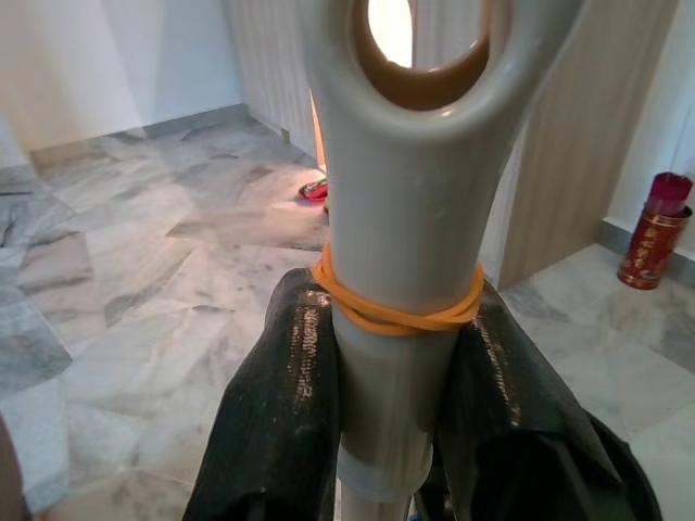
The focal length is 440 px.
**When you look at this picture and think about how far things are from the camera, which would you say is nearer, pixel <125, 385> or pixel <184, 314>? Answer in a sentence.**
Pixel <125, 385> sits closer.

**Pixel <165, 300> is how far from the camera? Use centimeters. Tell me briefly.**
125.6 cm.

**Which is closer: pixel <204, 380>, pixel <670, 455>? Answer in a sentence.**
Pixel <670, 455> is closer.

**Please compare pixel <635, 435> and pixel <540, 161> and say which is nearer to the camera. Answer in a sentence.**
Pixel <635, 435> is the nearer one.

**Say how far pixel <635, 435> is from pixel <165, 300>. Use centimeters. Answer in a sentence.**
I'd say 117.7 cm.

